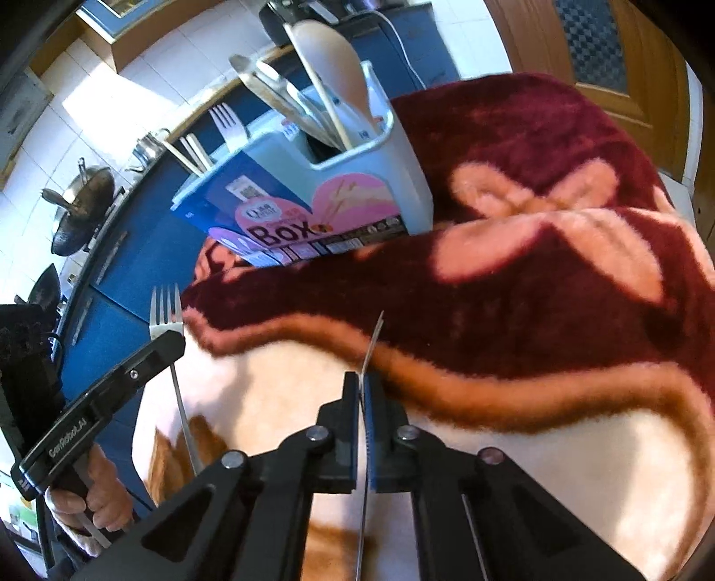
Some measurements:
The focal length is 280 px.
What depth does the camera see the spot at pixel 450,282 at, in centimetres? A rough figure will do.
Relative to the camera, the spot at pixel 450,282 sits at a depth of 14 cm.

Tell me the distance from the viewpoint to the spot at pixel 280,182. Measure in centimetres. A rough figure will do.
Relative to the camera, the spot at pixel 280,182 sits at a depth of 14 cm.

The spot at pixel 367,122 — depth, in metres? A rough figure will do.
Relative to the camera, the spot at pixel 367,122 sits at a depth of 0.12 m.

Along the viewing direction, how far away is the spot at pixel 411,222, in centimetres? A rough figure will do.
The camera is separated from the spot at pixel 411,222 by 18 cm.

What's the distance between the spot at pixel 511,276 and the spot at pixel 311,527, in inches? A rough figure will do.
Measured in 3D, the distance from the spot at pixel 511,276 to the spot at pixel 311,527 is 7 in.

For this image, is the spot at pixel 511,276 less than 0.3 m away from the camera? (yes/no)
Yes

